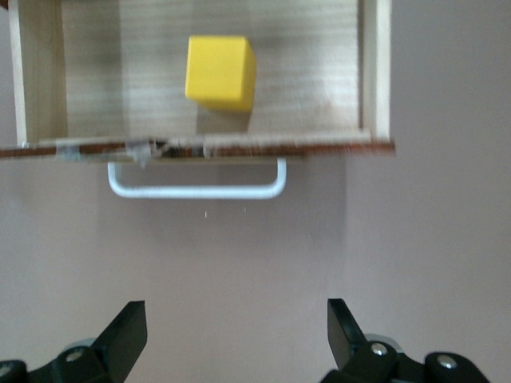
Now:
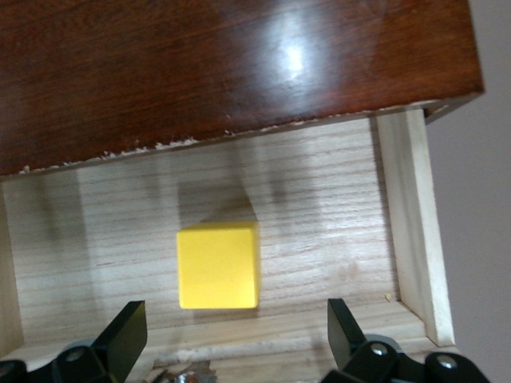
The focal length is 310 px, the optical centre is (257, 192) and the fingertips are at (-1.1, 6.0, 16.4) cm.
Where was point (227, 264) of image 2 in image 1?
[224, 63]
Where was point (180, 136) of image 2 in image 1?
out of view
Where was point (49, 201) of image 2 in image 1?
[95, 32]
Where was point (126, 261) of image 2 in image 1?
[150, 85]
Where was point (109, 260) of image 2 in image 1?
[137, 83]
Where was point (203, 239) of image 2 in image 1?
[208, 44]
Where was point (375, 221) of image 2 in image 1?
[350, 68]
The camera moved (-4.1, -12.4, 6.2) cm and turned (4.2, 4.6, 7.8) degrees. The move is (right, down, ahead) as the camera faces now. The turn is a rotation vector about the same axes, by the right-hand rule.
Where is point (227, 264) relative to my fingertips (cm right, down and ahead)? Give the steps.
Match in image 1: (224, 63)
Lens distortion: small
Without the rotation = (224, 63) rotated by (-4.2, -4.6, -7.8) degrees = (184, 94)
Shift in y = 94 - 264 = -170 px
Pixels from centre = 94 - 192 = -98 px
Depth = (focal length * move down - pixels from centre * move ahead) / shift = (310 * (-12.4) - (-98) * 6.2) / (-170) = (-3844 - (-607.6)) / (-170) = -3236.4 / (-170) = 19.0 cm
Right of the camera = (x - centre x) * depth / focal length = (227 - 257) * 19.0 / 310 = -1.8 cm
Down from the camera = (y - centre y) * depth / focal length = (264 - 192) * 19.0 / 310 = 4.4 cm
From the fingertips = (right, down, depth) - fingertips = (-1.8, 4.4, 19.0) - (-1.1, 6.0, 16.4) = (-0.7, -1.6, 2.6) cm
Between the fingers? no
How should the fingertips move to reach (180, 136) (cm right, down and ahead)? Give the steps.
Match in image 1: out of view, so can't triangulate
Depth by eye ~ 15.3 cm
Right of the camera = (x - centre x) * depth / focal length = (180 - 257) * 15.3 / 310 = -3.8 cm
Down from the camera = (y - centre y) * depth / focal length = (136 - 192) * 15.3 / 310 = -2.8 cm
From the fingertips = (right, down, depth) - fingertips = (-3.8, -2.8, 15.3) - (-1.1, 6.0, 16.4) = (-2.7, -8.8, -1.1) cm
Between the fingers? no
